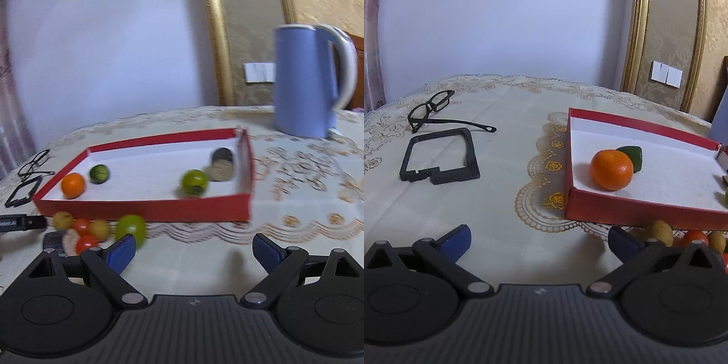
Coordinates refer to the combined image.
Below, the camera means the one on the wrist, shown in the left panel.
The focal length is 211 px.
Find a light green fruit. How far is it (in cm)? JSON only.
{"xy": [195, 183], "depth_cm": 23.4}
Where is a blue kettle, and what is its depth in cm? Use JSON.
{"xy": [306, 81], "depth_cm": 31.1}
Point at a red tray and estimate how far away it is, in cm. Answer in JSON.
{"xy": [152, 209], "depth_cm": 21.1}
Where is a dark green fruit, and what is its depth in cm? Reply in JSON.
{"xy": [99, 173], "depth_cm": 31.0}
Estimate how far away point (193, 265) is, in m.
0.173
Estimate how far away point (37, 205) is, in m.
0.255
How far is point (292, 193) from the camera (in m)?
0.232
